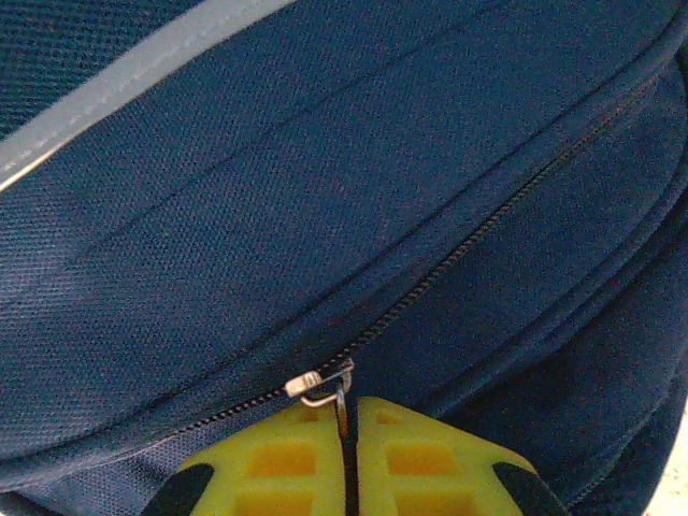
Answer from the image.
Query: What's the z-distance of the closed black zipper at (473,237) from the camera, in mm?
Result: The closed black zipper at (473,237) sits about 89 mm away.
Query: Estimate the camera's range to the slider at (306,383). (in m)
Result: Close to 0.077 m.
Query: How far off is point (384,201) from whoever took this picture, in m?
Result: 0.082 m from the camera.
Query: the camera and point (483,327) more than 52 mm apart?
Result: yes
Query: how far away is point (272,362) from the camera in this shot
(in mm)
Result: It's about 79 mm away.
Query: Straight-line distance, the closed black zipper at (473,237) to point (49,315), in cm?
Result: It comes to 8.2 cm.
